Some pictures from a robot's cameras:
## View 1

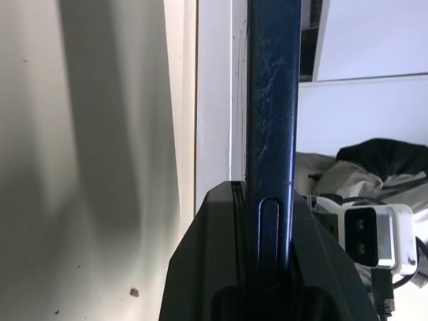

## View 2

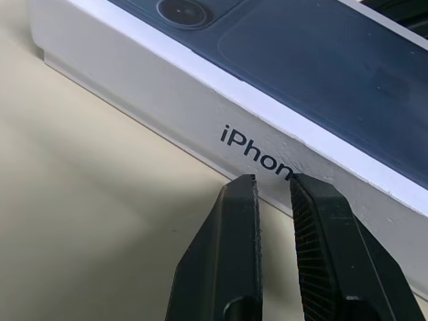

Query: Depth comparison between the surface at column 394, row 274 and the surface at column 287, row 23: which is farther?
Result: Of the two, the surface at column 394, row 274 and the surface at column 287, row 23, the farther is the surface at column 287, row 23.
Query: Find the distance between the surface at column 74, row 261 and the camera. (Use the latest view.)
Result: The range from the camera to the surface at column 74, row 261 is 9.3 centimetres.
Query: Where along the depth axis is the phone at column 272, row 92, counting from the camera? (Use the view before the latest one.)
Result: The estimated depth of the phone at column 272, row 92 from the camera is 6.1 centimetres.
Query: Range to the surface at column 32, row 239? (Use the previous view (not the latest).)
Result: Measured from the camera, the surface at column 32, row 239 is 8.4 centimetres away.
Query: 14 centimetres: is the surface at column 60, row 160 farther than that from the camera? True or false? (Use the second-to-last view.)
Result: false
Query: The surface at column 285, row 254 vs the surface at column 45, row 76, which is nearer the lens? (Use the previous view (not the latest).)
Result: Between the surface at column 285, row 254 and the surface at column 45, row 76, the one closer to the camera is the surface at column 285, row 254.
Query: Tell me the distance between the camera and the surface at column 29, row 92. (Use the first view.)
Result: Measured from the camera, the surface at column 29, row 92 is 8.4 centimetres away.
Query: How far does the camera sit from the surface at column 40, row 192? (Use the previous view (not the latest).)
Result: Along the camera's viewing axis, the surface at column 40, row 192 is 8.7 centimetres out.
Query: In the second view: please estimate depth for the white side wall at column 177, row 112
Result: The white side wall at column 177, row 112 sits 10.9 centimetres from the camera.
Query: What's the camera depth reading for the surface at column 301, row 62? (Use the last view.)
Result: From where the picture was taken, the surface at column 301, row 62 is about 11.4 centimetres away.
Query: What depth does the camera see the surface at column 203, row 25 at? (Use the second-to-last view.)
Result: The estimated depth of the surface at column 203, row 25 from the camera is 24.0 centimetres.
